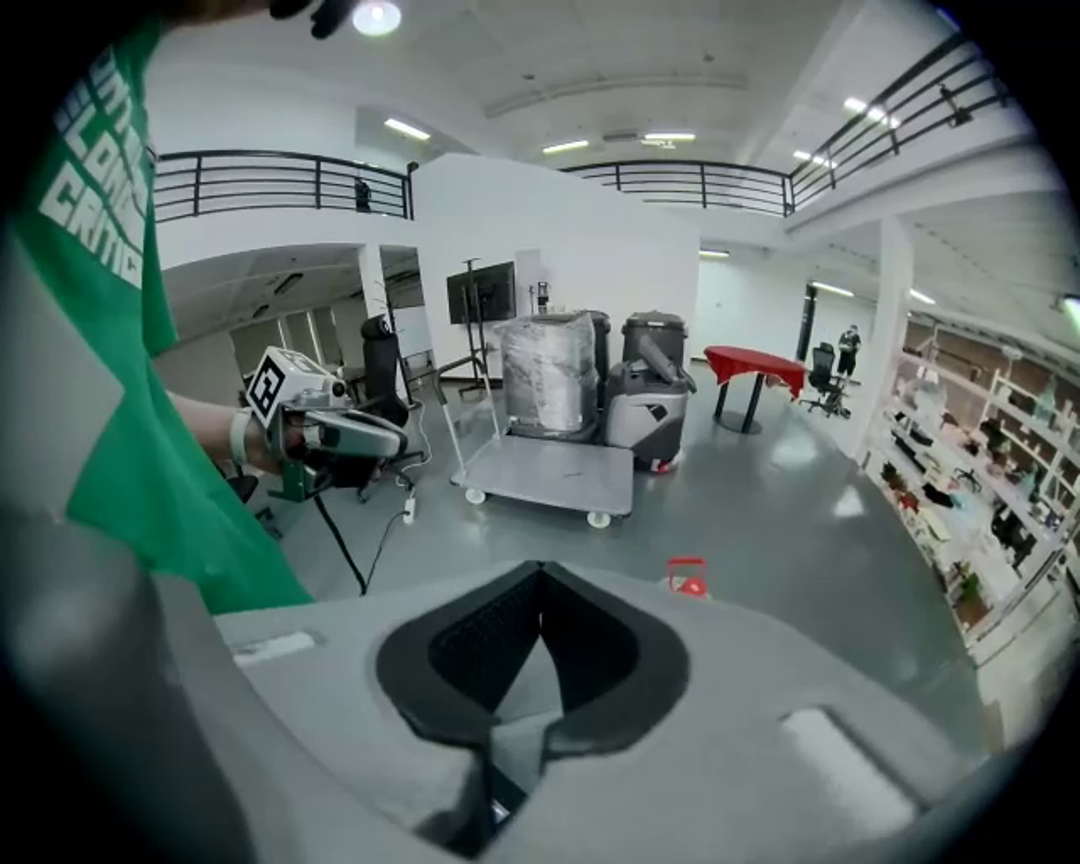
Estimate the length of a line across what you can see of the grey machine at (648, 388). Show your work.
Actual size ≈ 51.1 cm
Edge pixels: (610, 379), (687, 399)
Size in the image = √((687 − 610)² + (399 − 379)²) = 80 px
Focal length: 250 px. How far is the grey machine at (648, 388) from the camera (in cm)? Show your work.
Depth = focal length × actual size ÷ size in the image = 250 × 51.1 ÷ 80 = 159.7 cm
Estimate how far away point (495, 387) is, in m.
3.70
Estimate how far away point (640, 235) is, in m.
2.27
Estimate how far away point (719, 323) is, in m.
4.39
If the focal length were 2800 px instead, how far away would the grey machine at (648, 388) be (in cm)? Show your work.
Depth = focal length × actual size ÷ size in the image = 2800 × 51.1 ÷ 80 = 1788.5 cm
